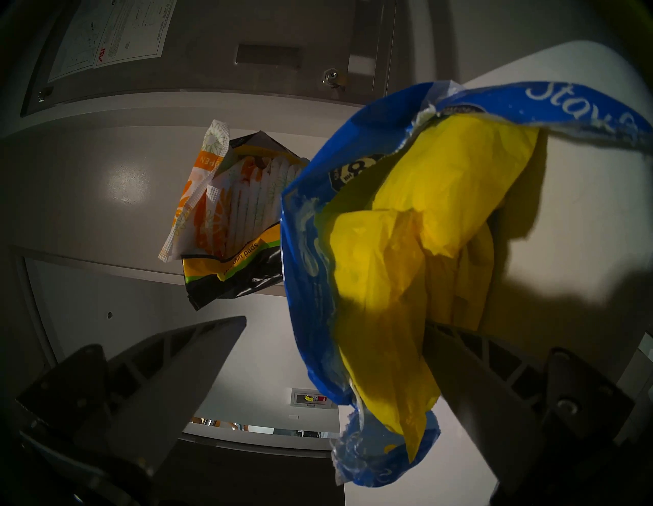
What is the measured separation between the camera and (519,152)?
7.5 centimetres

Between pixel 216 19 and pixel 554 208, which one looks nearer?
pixel 554 208

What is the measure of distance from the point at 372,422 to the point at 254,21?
0.44 m

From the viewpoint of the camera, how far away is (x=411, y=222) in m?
0.08

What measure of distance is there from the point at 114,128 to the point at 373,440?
959 mm

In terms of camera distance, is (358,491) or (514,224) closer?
(514,224)

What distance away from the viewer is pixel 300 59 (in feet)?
0.96

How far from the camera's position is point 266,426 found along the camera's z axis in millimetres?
3299

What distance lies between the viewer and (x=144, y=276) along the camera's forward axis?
0.75m

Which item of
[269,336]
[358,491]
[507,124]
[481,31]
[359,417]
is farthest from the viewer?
[269,336]

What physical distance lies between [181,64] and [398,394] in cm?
43.0

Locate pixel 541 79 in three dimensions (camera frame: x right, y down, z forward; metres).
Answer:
(0.090, -0.073, 0.078)

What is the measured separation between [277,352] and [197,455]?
6.352 feet

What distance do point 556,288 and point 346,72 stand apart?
1.112 feet

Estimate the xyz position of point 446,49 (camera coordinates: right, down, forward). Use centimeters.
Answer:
(19.4, -32.9, 33.8)

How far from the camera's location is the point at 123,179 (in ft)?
2.19

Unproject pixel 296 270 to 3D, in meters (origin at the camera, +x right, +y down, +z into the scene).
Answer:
(-0.013, 0.008, 0.115)

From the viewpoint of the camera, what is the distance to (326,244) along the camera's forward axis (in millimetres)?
117

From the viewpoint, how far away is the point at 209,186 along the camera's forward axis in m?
0.16

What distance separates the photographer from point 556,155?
0.08 metres

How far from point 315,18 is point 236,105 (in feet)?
0.52

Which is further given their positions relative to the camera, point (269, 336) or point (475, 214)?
point (269, 336)

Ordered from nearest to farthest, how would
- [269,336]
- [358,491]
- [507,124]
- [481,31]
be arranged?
1. [507,124]
2. [358,491]
3. [481,31]
4. [269,336]
